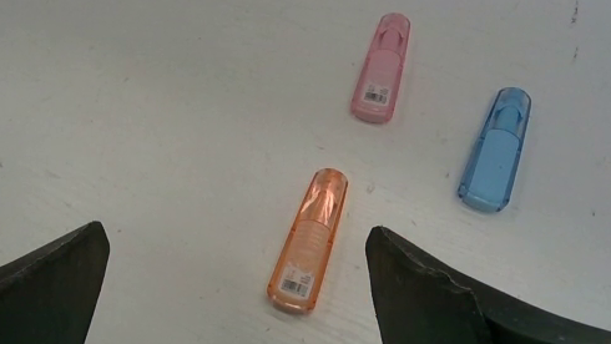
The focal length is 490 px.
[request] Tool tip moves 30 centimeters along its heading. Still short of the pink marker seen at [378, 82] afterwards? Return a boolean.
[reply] false
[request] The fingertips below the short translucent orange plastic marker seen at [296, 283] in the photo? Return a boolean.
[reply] false
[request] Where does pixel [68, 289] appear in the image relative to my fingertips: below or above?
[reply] below
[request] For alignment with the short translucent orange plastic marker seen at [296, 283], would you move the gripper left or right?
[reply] right
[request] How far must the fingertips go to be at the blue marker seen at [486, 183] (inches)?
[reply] approximately 7.3 inches
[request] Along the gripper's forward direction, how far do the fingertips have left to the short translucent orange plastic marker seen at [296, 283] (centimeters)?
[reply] approximately 4.1 centimeters
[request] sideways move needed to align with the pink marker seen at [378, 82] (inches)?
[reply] 3.2 inches right
